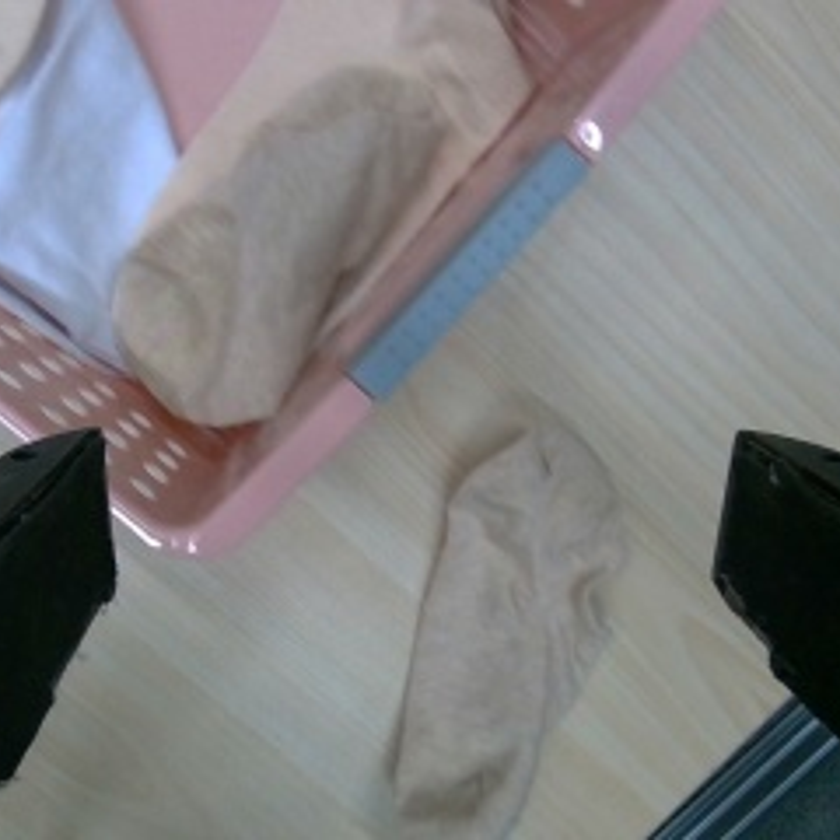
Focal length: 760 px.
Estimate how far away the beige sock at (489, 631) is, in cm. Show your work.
Real size ≈ 6.9 cm
Endpoints: (420, 615), (594, 657)
Size in the image = √((594 - 420)² + (657 - 615)²) = 179 px
Depth = focal length × real size / size in the image = 760 × 6.9 / 179 = 29.3 cm
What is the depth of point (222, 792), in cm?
29.6
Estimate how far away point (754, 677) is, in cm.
30.4
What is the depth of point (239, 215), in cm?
22.5
